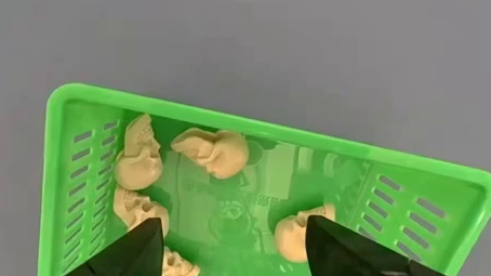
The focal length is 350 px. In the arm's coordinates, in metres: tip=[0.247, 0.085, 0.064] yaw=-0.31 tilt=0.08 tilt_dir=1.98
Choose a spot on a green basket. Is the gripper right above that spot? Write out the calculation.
Green basket: at (78, 147)
Where the gripper would land: (228, 175)
Error right in the picture ~ -0.056 m
Error up in the picture ~ 0.023 m
Picture right, in the arm's axes = (cos(yaw), sin(yaw)) = (cos(-0.31), sin(-0.31)) = (0.952, -0.305)
Picture up, in the arm's axes = (-sin(yaw), cos(yaw)) = (0.305, 0.952)
Move = error right * picture right + error up * picture up = -0.056 * (0.952, -0.305) + 0.023 * (0.305, 0.952) = (-0.046, 0.039) m
New position = tip + move = (0.247, 0.085) + (-0.046, 0.039) = (0.201, 0.124) m
Length of the move = sqrt((-0.046)**2 + 0.039**2) = 0.060 m
Lined up (within 0.02 m)? 0.060 >= 0.02, so no
